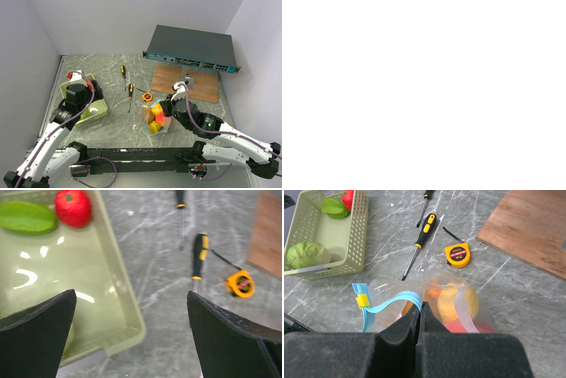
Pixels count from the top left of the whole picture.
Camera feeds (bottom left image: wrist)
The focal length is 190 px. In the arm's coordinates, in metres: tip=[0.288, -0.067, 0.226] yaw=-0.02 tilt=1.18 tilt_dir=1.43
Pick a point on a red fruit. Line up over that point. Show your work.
Red fruit: at (72, 206)
Going straight down, the gripper lands at: (102, 312)
Gap right in the image ≈ -0.065 m
Gap up in the image ≈ 0.162 m
Image right, in the arm's axes = (cos(yaw), sin(yaw)) = (cos(-0.02), sin(-0.02)) = (1.000, -0.020)
Image up, in the arm's axes = (-sin(yaw), cos(yaw)) = (0.020, 1.000)
Move = gap right × image right + gap up × image up = -0.065 × (1.000, -0.020) + 0.162 × (0.020, 1.000) = (-0.062, 0.163) m
Target = tip + move = (0.288, -0.067) + (-0.062, 0.163) = (0.226, 0.096) m
Distance to move = √((-0.062)² + 0.163²) = 0.174 m
Lined up to begin with (within 0.02 m)? 0.174 ≥ 0.02, so no
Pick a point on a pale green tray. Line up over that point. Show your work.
Pale green tray: at (129, 311)
Going straight down, the gripper lands at: (102, 312)
Gap right in the image ≈ 0.041 m
Gap up in the image ≈ 0.000 m
Image right, in the arm's axes = (cos(yaw), sin(yaw)) = (cos(-0.02), sin(-0.02)) = (1.000, -0.020)
Image up, in the arm's axes = (-sin(yaw), cos(yaw)) = (0.020, 1.000)
Move = gap right × image right + gap up × image up = 0.041 × (1.000, -0.020) + 0.000 × (0.020, 1.000) = (0.041, -0.001) m
Target = tip + move = (0.288, -0.067) + (0.041, -0.001) = (0.329, -0.068) m
Distance to move = √(0.041² + (-0.001)²) = 0.041 m
Lined up to begin with (within 0.02 m)? 0.041 ≥ 0.02, so no
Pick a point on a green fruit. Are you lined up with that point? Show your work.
Green fruit: at (22, 217)
Going straight down, the gripper lands at: (102, 312)
Gap right in the image ≈ -0.141 m
Gap up in the image ≈ 0.140 m
Image right, in the arm's axes = (cos(yaw), sin(yaw)) = (cos(-0.02), sin(-0.02)) = (1.000, -0.020)
Image up, in the arm's axes = (-sin(yaw), cos(yaw)) = (0.020, 1.000)
Move = gap right × image right + gap up × image up = -0.141 × (1.000, -0.020) + 0.140 × (0.020, 1.000) = (-0.138, 0.143) m
Target = tip + move = (0.288, -0.067) + (-0.138, 0.143) = (0.150, 0.076) m
Distance to move = √((-0.138)² + 0.143²) = 0.199 m
Lined up (within 0.02 m)? 0.199 ≥ 0.02, so no
